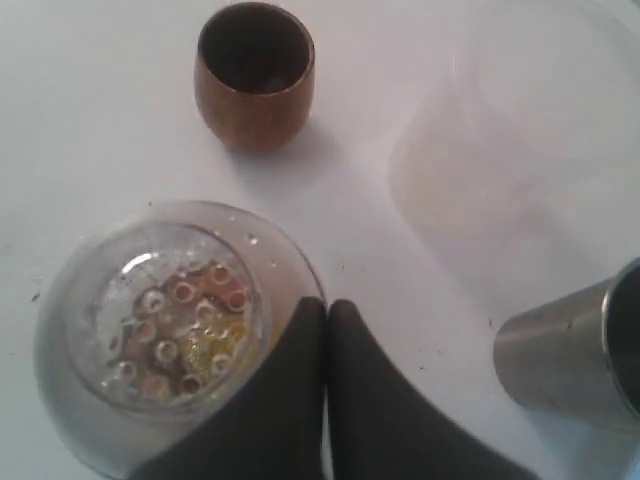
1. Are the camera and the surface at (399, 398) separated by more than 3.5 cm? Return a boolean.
true
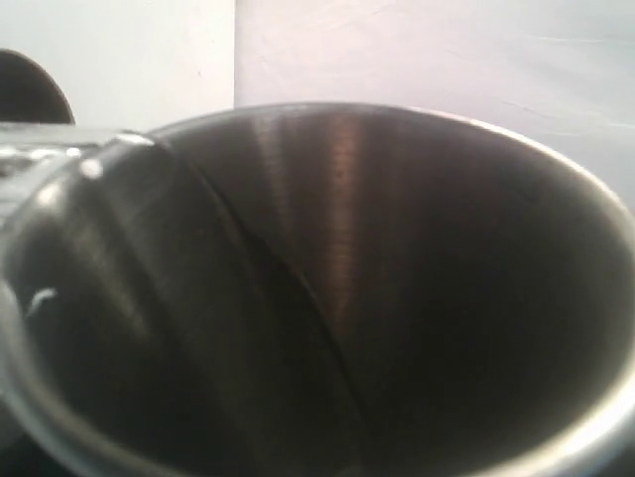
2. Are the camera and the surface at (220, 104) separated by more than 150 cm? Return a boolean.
false
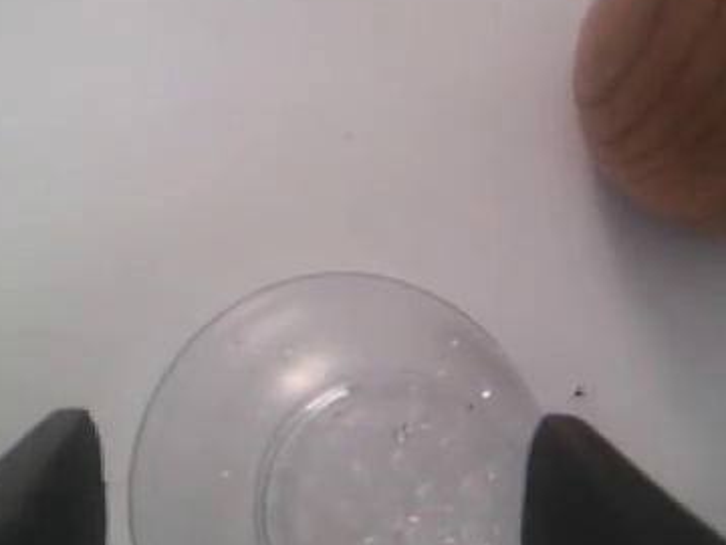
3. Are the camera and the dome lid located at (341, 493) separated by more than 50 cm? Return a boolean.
false
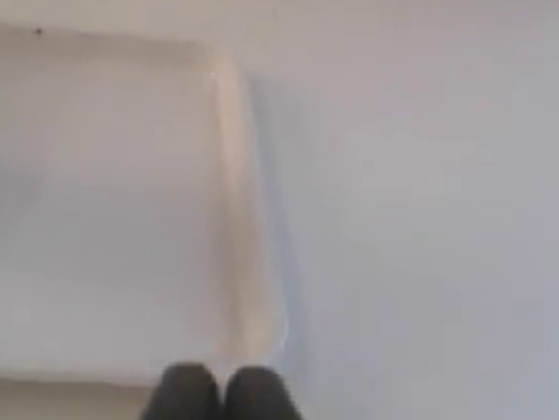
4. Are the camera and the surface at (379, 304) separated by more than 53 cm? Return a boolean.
false
